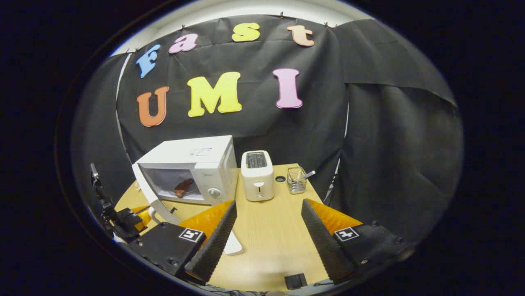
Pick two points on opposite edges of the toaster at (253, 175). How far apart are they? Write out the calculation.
Real size ≈ 11.9 cm
Edges: (242, 177), (273, 174)
Apparent size = √((273 - 242)² + (177 - 174)²) = 31 px
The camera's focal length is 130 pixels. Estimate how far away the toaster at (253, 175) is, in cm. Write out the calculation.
Depth = focal length · real size / apparent size = 130 · 11.9 / 31 = 49.9 cm
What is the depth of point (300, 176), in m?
0.579
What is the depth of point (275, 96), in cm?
77.6
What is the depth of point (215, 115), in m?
0.795
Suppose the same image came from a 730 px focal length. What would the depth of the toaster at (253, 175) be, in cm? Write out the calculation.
Depth = focal length · real size / apparent size = 730 · 11.9 / 31 = 280.2 cm
